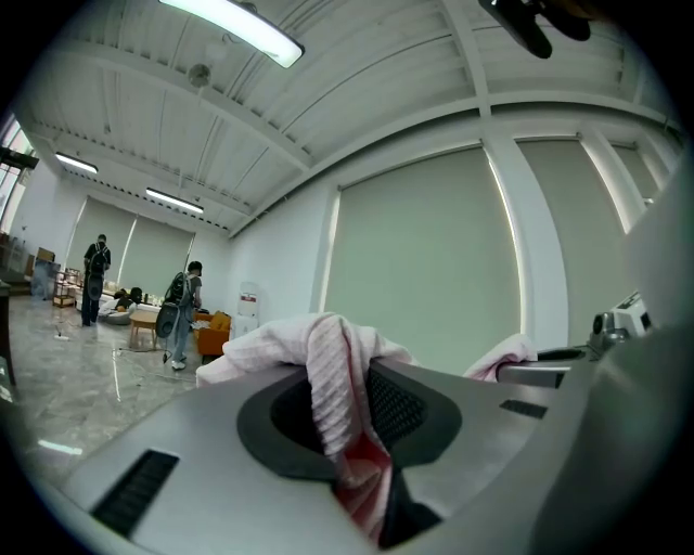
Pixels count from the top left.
Prompt: Estimate the distance from the camera to pixel 411,182.
Response: 130 cm

Prompt: Give me the depth of pixel 413,327.
Response: 105 cm

Prompt: distance from camera to pixel 307,146?
Response: 162 cm

Prompt: Can you tell how far pixel 407,236 is from the camera?
Response: 123 cm

Prompt: What's the distance from my viewpoint to pixel 458,289?
Response: 93 cm

Prompt: Which one is less deep in the scene, pixel 256,293 or pixel 429,273?
Response: pixel 429,273

Prompt: Determine the distance from pixel 411,182 to pixel 307,146.
Response: 130 cm

